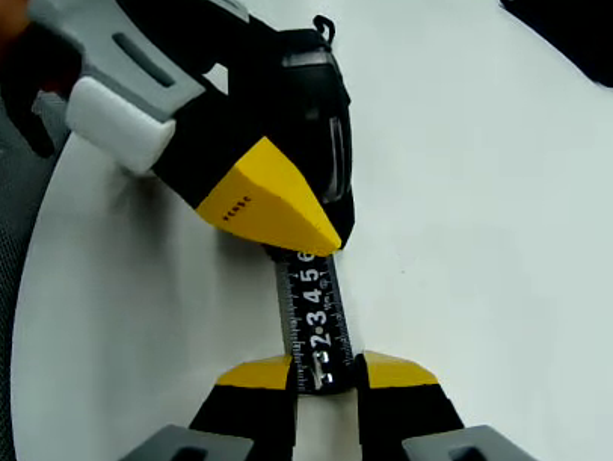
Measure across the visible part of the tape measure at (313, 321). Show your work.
Actual span ≈ 2.5 cm
Edges: (282, 328), (343, 316)
Span in the image = √((343 - 282)² + (328 - 316)²) = 62 px
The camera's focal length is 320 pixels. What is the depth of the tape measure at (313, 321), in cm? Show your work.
Distance = focal length · actual span / span in the image = 320 · 2.5 / 62 = 12.9 cm
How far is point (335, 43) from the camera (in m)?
0.27
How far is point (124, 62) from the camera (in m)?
0.08
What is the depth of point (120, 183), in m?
0.18
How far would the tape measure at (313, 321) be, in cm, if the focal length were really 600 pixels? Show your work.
Distance = focal length · actual span / span in the image = 600 · 2.5 / 62 = 24.2 cm
